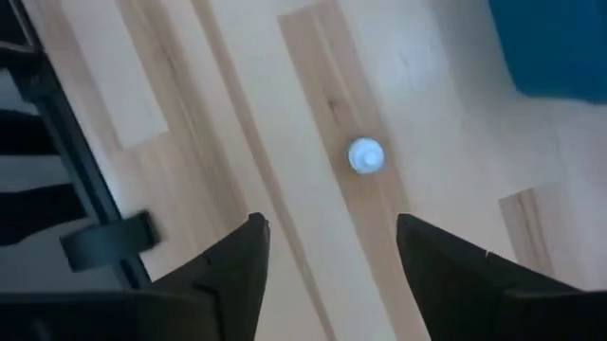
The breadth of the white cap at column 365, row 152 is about 1.7cm.
